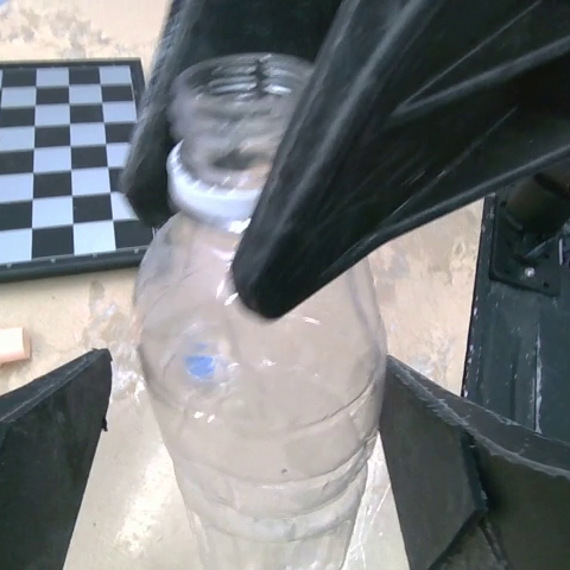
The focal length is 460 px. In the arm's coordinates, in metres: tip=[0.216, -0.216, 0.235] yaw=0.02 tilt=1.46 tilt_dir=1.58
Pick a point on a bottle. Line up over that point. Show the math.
Bottle: pixel (266, 404)
Going straight down, the gripper lands at: (239, 365)
Error right in the image ≈ 0.006 m
Error up in the image ≈ -0.025 m
Image right, in the arm's axes = (cos(yaw), sin(yaw)) = (cos(0.02), sin(0.02)) = (1.000, 0.020)
Image up, in the arm's axes = (-sin(yaw), cos(yaw)) = (-0.020, 1.000)
Move = error right × image right + error up × image up = 0.006 × (1.000, 0.020) + (-0.025) × (-0.020, 1.000) = (0.007, -0.025) m
Target = tip + move = (0.216, -0.216) + (0.007, -0.025) = (0.223, -0.241) m
Length of the move = √(0.007² + (-0.025)²) = 0.026 m
Lined up before moving (within 0.02 m)? 0.026 ≥ 0.02, so no
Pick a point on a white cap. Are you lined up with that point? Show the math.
White cap: pixel (201, 198)
Going straight down, the gripper lands at: (239, 365)
Error right in the image ≈ -0.009 m
Error up in the image ≈ -0.005 m (measured in the arm's xy plane; from this camera angle, the point appears above the landing spot)
Image right, in the arm's axes = (cos(yaw), sin(yaw)) = (cos(0.02), sin(0.02)) = (1.000, 0.020)
Image up, in the arm's axes = (-sin(yaw), cos(yaw)) = (-0.020, 1.000)
Move = error right × image right + error up × image up = -0.009 × (1.000, 0.020) + (-0.005) × (-0.020, 1.000) = (-0.009, -0.005) m
Target = tip + move = (0.216, -0.216) + (-0.009, -0.005) = (0.207, -0.221) m
Length of the move = √((-0.009)² + (-0.005)²) = 0.010 m
Lined up (within 0.02 m)? 0.010 < 0.02, so yes
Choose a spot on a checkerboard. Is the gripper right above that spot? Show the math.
Checkerboard: pixel (2, 157)
Going straight down, the gripper lands at: (239, 365)
Error right in the image ≈ -0.236 m
Error up in the image ≈ 0.307 m
Image right, in the arm's axes = (cos(yaw), sin(yaw)) = (cos(0.02), sin(0.02)) = (1.000, 0.020)
Image up, in the arm's axes = (-sin(yaw), cos(yaw)) = (-0.020, 1.000)
Move = error right × image right + error up × image up = -0.236 × (1.000, 0.020) + 0.307 × (-0.020, 1.000) = (-0.242, 0.302) m
Target = tip + move = (0.216, -0.216) + (-0.242, 0.302) = (-0.026, 0.086) m
Length of the move = √((-0.242)² + 0.302²) = 0.387 m
Lined up (within 0.02 m)? 0.387 ≥ 0.02, so no
